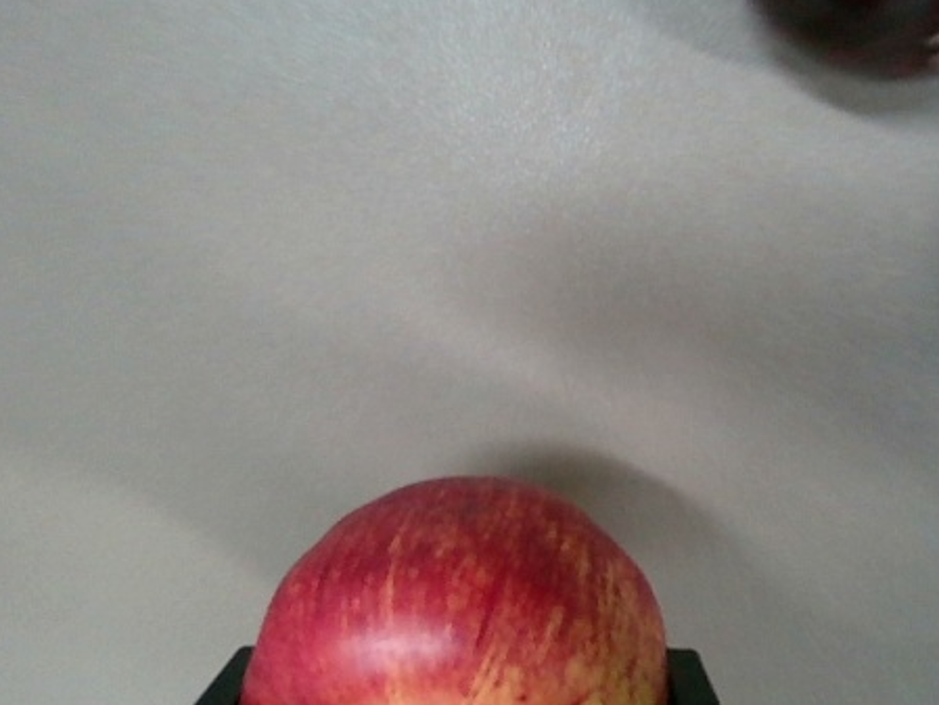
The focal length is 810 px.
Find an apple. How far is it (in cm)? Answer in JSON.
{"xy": [456, 689], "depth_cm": 11.7}
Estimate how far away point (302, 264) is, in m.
0.19
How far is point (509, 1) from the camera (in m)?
0.17
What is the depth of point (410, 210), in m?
0.19
